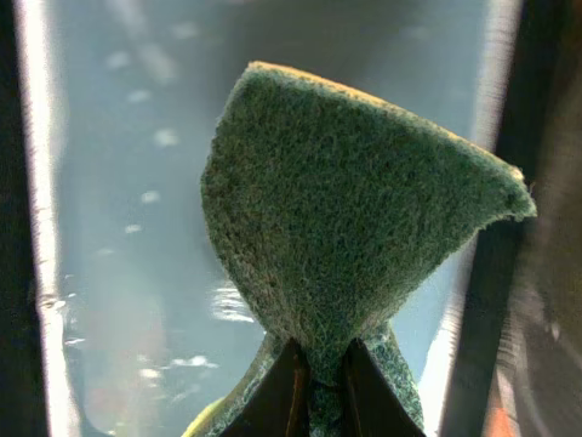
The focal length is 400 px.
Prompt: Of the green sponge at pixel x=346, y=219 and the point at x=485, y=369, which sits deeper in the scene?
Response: The point at x=485, y=369, it's more distant.

